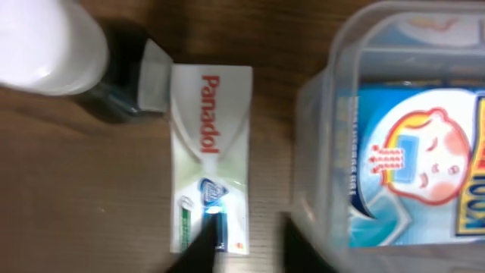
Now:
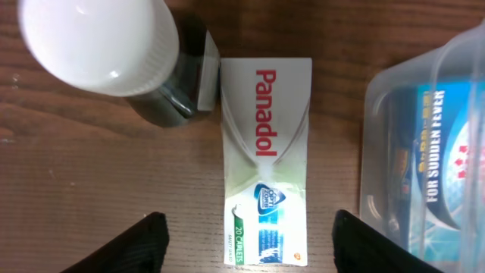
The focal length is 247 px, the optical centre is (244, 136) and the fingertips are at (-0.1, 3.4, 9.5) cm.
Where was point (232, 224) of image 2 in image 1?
[180, 216]
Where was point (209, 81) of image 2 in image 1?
[154, 84]
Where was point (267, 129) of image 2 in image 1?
[211, 128]
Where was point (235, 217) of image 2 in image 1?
[182, 209]
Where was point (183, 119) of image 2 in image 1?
[130, 118]
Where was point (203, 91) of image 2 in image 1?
[144, 92]
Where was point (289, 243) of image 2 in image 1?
[232, 234]
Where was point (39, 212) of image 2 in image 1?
out of view
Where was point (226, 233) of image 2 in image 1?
[174, 224]
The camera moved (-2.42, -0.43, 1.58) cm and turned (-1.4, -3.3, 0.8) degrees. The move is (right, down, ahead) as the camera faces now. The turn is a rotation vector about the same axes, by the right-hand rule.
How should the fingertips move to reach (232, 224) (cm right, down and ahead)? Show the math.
Match in image 1: (180, 216)
Lens distortion: small
Without the rotation = (180, 216) rotated by (1.4, 3.3, -0.8) degrees = (196, 209)
Parallax in x = 196 - 232 = -36 px
Pixels from centre = 196 - 244 = -48 px
Depth = (focal length · move right - pixels from centre · move ahead) / parallax = (247 · (-2.42) - (-48) · 1.58) / (-36) = (-597.74 - (-75.84)) / (-36) = -521.9 / (-36) = 14.5 cm
Right of the camera = (x - centre x) · depth / focal length = (232 - 244) · 14.5 / 247 = -0.7 cm
Down from the camera = (y - centre y) · depth / focal length = (224 - 136) · 14.5 / 247 = 5.2 cm
From the fingertips = (right, down, depth) - fingertips = (-0.7, 5.2, 14.5) - (-0.1, 3.4, 9.5) = (-0.6, 1.8, 5.0) cm
Would closing now pinch that exact spot? no
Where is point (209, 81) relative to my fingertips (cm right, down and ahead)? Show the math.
Match in image 1: (154, 84)
Lens distortion: small
Without the rotation = (154, 84) rotated by (1.4, 3.3, -0.8) degrees = (169, 80)
Parallax in x = 169 - 209 = -40 px
Pixels from centre = 169 - 244 = -75 px
Depth = (focal length · move right - pixels from centre · move ahead) / parallax = (247 · (-2.42) - (-75) · 1.58) / (-40) = (-597.74 - (-118.5)) / (-40) = -479.24 / (-40) = 12.0 cm
Right of the camera = (x - centre x) · depth / focal length = (209 - 244) · 12.0 / 247 = -1.7 cm
Down from the camera = (y - centre y) · depth / focal length = (81 - 136) · 12.0 / 247 = -2.7 cm
From the fingertips = (right, down, depth) - fingertips = (-1.7, -2.7, 12.0) - (-0.1, 3.4, 9.5) = (-1.6, -6.1, 2.5) cm
Would closing now pinch that exact spot? no
